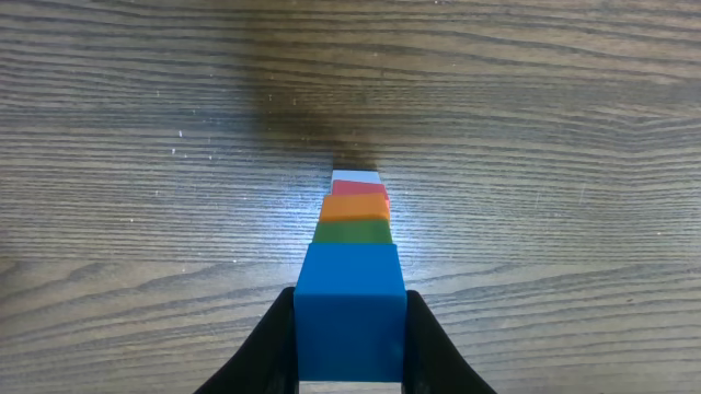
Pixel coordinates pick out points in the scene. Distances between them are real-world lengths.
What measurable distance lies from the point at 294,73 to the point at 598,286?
23.0 centimetres

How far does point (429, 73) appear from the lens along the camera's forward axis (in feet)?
0.620

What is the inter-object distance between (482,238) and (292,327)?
0.553 ft

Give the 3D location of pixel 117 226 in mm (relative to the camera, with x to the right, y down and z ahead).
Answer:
(-140, 15, 213)

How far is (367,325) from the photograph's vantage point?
84 mm

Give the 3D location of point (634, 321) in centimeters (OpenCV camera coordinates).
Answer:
(19.1, 8.1, 23.9)

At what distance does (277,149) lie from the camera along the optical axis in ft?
0.657

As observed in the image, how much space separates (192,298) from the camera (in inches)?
9.03

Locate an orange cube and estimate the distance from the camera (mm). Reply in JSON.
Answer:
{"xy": [354, 206], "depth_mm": 141}

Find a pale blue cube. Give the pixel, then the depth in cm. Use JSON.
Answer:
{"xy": [355, 174], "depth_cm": 19.4}

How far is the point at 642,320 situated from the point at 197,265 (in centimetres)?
29.5

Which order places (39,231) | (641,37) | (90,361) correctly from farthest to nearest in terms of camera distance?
(90,361), (39,231), (641,37)

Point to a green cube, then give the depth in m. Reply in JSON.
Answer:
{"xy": [352, 231], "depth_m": 0.119}

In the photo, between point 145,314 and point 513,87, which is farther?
point 145,314

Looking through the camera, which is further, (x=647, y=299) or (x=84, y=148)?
(x=647, y=299)

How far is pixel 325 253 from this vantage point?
0.102 m

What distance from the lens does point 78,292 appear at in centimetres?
22.7

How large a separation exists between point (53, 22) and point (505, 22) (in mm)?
230

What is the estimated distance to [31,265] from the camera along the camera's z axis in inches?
8.70

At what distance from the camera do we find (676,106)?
19.6 cm
